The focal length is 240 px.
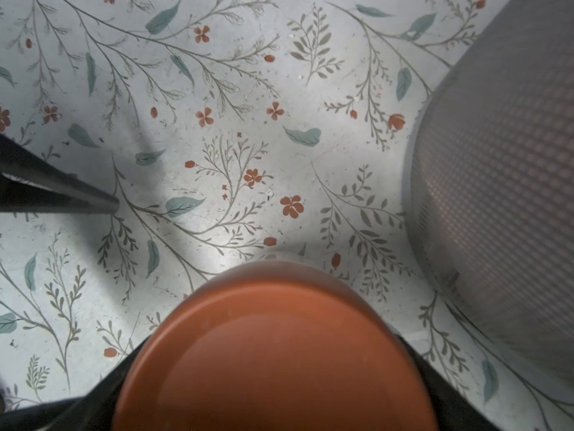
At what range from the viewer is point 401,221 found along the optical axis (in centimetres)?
17.5

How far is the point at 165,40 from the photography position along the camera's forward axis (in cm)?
18.6

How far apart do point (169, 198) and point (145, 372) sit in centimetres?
14.1

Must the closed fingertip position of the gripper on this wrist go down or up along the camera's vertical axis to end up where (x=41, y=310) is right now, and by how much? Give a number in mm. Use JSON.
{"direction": "down", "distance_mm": 21}

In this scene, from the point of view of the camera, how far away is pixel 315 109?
180mm

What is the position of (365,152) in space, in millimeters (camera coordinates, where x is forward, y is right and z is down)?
(178, 57, -43)

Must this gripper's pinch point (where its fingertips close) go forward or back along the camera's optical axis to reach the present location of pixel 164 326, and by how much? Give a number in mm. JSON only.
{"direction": "back", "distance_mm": 34}

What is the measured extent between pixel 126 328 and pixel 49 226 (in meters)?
0.099

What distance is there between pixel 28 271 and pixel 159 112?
159 mm

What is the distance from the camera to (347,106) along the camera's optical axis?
0.179m

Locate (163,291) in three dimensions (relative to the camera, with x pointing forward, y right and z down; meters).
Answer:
(0.180, -0.095, 0.053)

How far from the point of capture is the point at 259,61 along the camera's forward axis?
0.182m

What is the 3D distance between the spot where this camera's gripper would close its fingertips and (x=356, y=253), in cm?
9.9

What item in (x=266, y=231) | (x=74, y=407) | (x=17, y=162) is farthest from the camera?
(x=266, y=231)

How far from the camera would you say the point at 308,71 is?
7.12 inches

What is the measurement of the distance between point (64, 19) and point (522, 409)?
435mm

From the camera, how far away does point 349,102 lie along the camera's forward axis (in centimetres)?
17.9

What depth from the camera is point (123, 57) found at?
18.6 cm

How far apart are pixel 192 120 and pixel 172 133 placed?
0.019m

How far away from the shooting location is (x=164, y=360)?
0.062 m

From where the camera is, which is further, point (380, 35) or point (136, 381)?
point (380, 35)

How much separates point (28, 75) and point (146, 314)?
20.9 centimetres

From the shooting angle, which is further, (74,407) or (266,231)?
(266,231)

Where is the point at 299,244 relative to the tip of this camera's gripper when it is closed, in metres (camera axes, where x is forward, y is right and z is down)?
(0.082, 0.012, -0.030)

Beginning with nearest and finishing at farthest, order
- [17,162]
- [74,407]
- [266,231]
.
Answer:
[74,407] < [17,162] < [266,231]

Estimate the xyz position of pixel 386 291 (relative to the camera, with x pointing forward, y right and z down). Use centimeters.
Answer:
(17.4, 7.0, 5.0)
